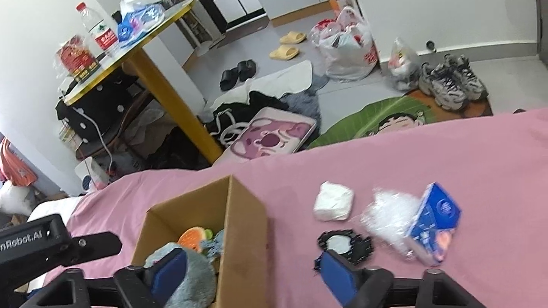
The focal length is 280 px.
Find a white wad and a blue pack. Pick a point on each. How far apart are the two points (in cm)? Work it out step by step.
White wad: at (334, 200), depth ≈ 32.7 cm
Blue pack: at (434, 227), depth ≈ 23.4 cm
Difference in the image plane ≈ 8.5 cm
Depth difference = 32.7 − 23.4 = 9.3 cm
Total distance = √(difference in the image plane² + depth difference²) = √(8.5² + 9.3²) = 12.6 cm
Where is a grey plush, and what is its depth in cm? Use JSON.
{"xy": [192, 295], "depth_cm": 30.8}
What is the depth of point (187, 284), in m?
0.307
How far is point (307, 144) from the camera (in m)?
1.112
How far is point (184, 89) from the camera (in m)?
1.674
